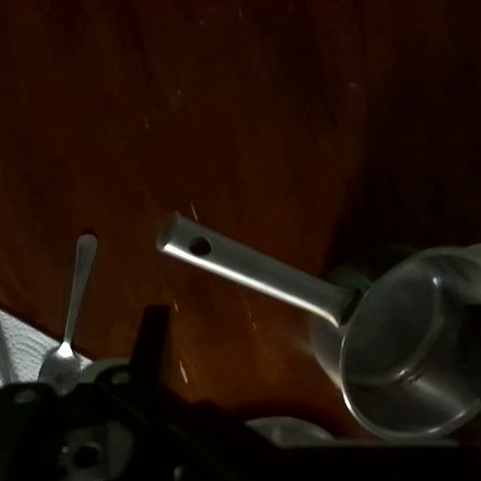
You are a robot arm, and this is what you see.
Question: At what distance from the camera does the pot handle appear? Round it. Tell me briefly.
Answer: About 11 in.

